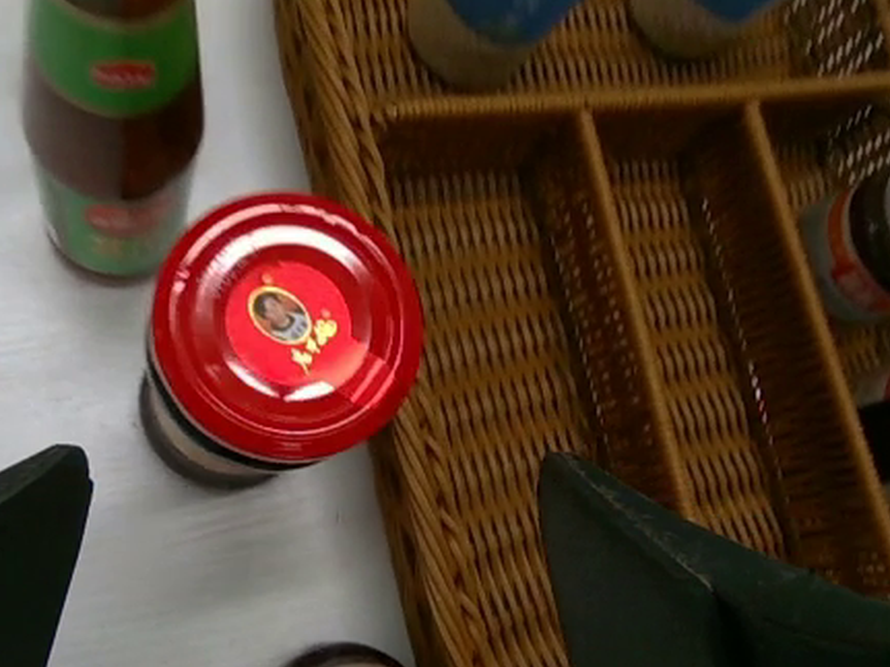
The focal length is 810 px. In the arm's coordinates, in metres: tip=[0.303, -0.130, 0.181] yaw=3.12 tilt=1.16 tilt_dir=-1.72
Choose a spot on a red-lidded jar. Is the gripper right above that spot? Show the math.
Red-lidded jar: at (285, 312)
Spot straight below the gripper: (199, 527)
Gap right in the picture ≈ 0.002 m
Gap up in the picture ≈ 0.041 m
Picture right, in the arm's axes = (cos(yaw), sin(yaw)) = (cos(3.12), sin(3.12)) = (-1.000, 0.022)
Picture up, in the arm's axes = (-sin(yaw), cos(yaw)) = (-0.022, -1.000)
Move = gap right × picture right + gap up × picture up = 0.002 × (-1.000, 0.022) + 0.041 × (-0.022, -1.000) = (-0.003, -0.041) m
Goal = tip + move = (0.303, -0.130) + (-0.003, -0.041) = (0.300, -0.171) m
Distance to move = √((-0.003)² + (-0.041)²) = 0.041 m
Lined up (within 0.02 m)? 0.041 ≥ 0.02, so no
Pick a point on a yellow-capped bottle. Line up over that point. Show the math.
Yellow-capped bottle: at (112, 96)
Spot straight below the gripper: (199, 527)
Gap right in the picture ≈ -0.041 m
Gap up in the picture ≈ 0.092 m
Picture right, in the arm's axes = (cos(yaw), sin(yaw)) = (cos(3.12), sin(3.12)) = (-1.000, 0.022)
Picture up, in the arm's axes = (-sin(yaw), cos(yaw)) = (-0.022, -1.000)
Move = gap right × picture right + gap up × picture up = -0.041 × (-1.000, 0.022) + 0.092 × (-0.022, -1.000) = (0.039, -0.093) m
Goal = tip + move = (0.303, -0.130) + (0.039, -0.093) = (0.342, -0.223) m
Distance to move = √(0.039² + (-0.093)²) = 0.101 m
Lined up to begin with (within 0.02 m)? 0.101 ≥ 0.02, so no
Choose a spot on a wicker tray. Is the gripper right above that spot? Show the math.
Wicker tray: at (589, 219)
Spot straight below the gripper: (199, 527)
Gap right in the picture ≈ 0.142 m
Gap up in the picture ≈ 0.121 m
Picture right, in the arm's axes = (cos(yaw), sin(yaw)) = (cos(3.12), sin(3.12)) = (-1.000, 0.022)
Picture up, in the arm's axes = (-sin(yaw), cos(yaw)) = (-0.022, -1.000)
Move = gap right × picture right + gap up × picture up = 0.142 × (-1.000, 0.022) + 0.121 × (-0.022, -1.000) = (-0.145, -0.118) m
Goal = tip + move = (0.303, -0.130) + (-0.145, -0.118) = (0.158, -0.248) m
Distance to move = √((-0.145)² + (-0.118)²) = 0.187 m
Lined up (within 0.02 m)? 0.187 ≥ 0.02, so no
